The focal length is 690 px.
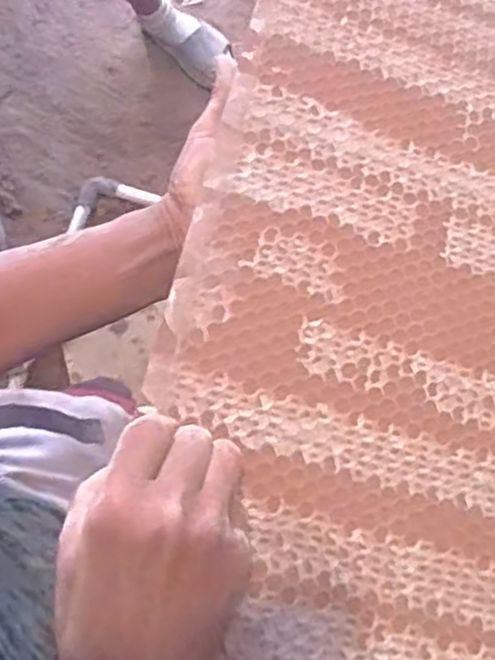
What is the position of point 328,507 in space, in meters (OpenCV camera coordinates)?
(0.048, 0.097, 0.413)

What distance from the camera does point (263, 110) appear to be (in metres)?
0.435

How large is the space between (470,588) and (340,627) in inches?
3.08

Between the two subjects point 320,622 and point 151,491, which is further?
point 320,622

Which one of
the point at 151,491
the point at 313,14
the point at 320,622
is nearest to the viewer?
the point at 151,491

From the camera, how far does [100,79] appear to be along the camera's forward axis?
1.469m

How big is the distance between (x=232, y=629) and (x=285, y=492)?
71mm

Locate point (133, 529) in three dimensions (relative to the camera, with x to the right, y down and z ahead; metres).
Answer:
(-0.045, 0.081, 0.326)

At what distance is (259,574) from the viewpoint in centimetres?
40.6

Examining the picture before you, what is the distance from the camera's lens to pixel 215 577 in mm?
339

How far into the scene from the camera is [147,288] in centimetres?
45.1

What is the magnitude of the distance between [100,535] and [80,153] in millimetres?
1271

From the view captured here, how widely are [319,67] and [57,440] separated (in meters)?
0.391

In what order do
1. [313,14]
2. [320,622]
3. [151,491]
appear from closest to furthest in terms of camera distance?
[151,491] < [320,622] < [313,14]

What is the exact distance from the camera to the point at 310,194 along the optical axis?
43.2 centimetres

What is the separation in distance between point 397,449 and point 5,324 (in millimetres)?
241

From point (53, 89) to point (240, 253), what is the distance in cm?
123.8

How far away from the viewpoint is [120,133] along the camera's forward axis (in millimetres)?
1471

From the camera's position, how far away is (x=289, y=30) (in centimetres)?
44.4

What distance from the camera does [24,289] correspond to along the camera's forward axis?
0.430m

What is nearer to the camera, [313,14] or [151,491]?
[151,491]

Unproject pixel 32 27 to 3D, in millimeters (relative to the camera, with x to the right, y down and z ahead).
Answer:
(-462, -659, 1489)

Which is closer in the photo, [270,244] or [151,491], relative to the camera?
[151,491]
